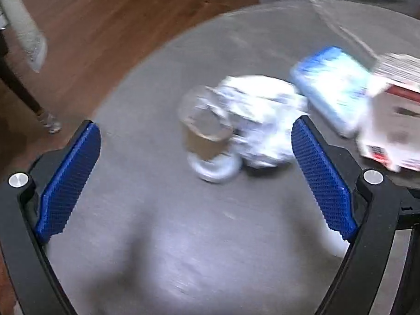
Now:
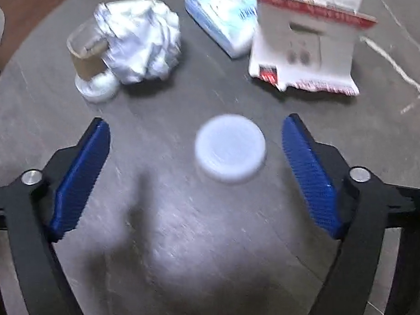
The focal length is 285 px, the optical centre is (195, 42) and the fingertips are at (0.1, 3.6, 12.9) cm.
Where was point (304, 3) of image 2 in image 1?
[415, 91]
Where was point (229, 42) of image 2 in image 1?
[344, 124]
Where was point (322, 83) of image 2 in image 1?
[419, 162]
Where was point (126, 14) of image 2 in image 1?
[262, 98]
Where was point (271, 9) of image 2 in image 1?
[386, 96]
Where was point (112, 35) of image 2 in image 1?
[248, 119]
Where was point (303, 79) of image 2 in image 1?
[405, 159]
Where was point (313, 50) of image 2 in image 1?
[411, 131]
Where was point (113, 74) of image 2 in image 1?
[239, 157]
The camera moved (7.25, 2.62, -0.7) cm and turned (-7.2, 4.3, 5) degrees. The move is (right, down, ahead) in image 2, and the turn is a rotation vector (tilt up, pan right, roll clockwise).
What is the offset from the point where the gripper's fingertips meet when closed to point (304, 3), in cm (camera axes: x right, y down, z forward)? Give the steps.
Match in image 1: (415, 91)
Lens distortion: too large to triangulate
Depth ≈ 15.6 cm
Right of the camera ≈ 6.4 cm
Down from the camera ≈ -2.3 cm
Offset = (right, down, depth) - fingertips = (6.4, -2.3, 15.6) - (0.1, 3.6, 12.9) = (6.3, -5.9, 2.7) cm
Between the fingers? no
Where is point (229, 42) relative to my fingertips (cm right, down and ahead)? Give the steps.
Match in image 1: (344, 124)
Lens distortion: too large to triangulate
Depth ≈ 19.8 cm
Right of the camera = (x - centre x) × depth / focal length = (229 - 195) × 19.8 / 285 = 2.4 cm
Down from the camera = (y - centre y) × depth / focal length = (42 - 42) × 19.8 / 285 = 0.0 cm
Offset = (right, down, depth) - fingertips = (2.4, 0.0, 19.8) - (0.1, 3.6, 12.9) = (2.3, -3.6, 6.9) cm
Between the fingers? no
